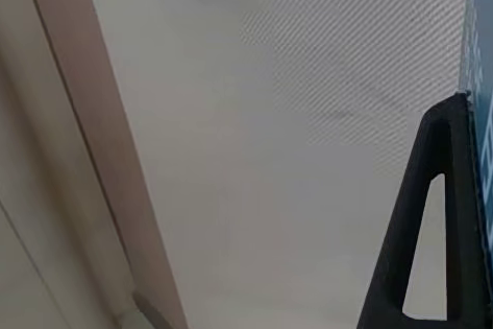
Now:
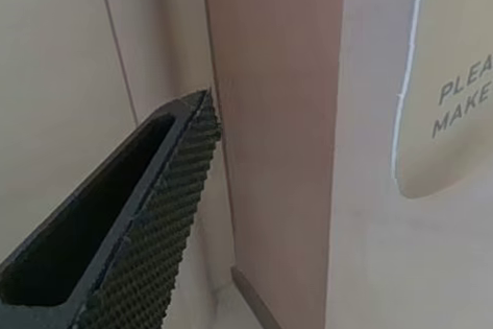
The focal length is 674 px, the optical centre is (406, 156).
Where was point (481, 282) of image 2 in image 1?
[296, 282]
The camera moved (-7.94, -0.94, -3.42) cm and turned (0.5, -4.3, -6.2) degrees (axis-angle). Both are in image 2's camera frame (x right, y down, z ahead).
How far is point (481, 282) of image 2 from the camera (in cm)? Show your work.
Same point in image 1: (296, 282)
Lens distortion: small
With the camera's turn undone = (296, 282) rotated by (-0.5, 4.3, 6.2) degrees = (334, 277)
Shift in x = 334 - 481 = -147 px
Pixels from centre = 334 - 406 = -72 px
Depth = (focal length * move right - pixels from centre * move ahead) / shift = (674 * (-7.94) - (-72) * (-3.42)) / (-147) = (-5351.56 - 246.24) / (-147) = -5597.8 / (-147) = 38.1 cm
